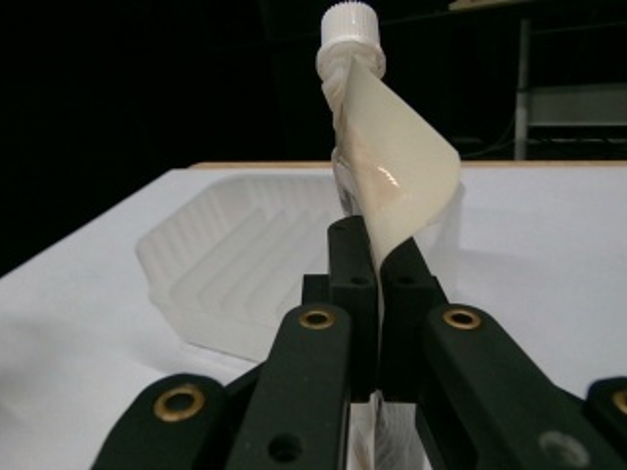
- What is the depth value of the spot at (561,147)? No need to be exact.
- I'd say 197 centimetres.
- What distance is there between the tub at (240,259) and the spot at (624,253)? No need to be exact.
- My estimate is 31 centimetres.
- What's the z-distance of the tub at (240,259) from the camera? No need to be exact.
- That's 34 centimetres.
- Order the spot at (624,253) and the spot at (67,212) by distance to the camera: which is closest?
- The spot at (624,253) is closer.
